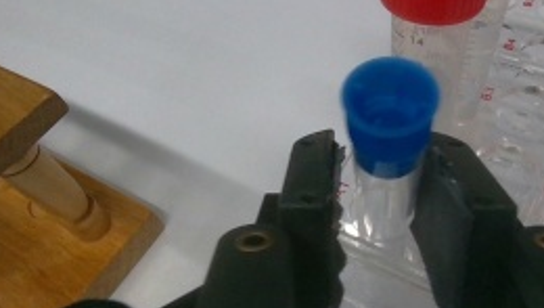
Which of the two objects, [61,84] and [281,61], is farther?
[61,84]

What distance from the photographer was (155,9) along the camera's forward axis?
1.007 ft

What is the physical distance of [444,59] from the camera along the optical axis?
0.091 m

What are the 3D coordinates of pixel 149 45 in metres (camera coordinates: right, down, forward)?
(-0.072, -0.066, 0.285)

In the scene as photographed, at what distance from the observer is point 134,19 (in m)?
0.303

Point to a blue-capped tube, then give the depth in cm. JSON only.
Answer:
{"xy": [388, 118], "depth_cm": 7.2}

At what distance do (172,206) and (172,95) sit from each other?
0.070m

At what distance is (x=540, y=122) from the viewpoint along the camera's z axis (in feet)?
0.398

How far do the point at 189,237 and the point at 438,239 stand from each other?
0.458 feet

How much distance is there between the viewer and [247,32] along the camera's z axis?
0.906ft

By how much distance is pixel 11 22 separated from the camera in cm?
32.5

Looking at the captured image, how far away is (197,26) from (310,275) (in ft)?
0.795

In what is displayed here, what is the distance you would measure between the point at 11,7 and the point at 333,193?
1.108 feet

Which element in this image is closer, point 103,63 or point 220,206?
point 220,206

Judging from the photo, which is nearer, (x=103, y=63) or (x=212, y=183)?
(x=212, y=183)

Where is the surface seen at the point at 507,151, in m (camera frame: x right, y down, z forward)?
(0.060, 0.000, 0.109)

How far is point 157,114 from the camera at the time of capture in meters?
0.250

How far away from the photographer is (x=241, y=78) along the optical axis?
25.4 cm
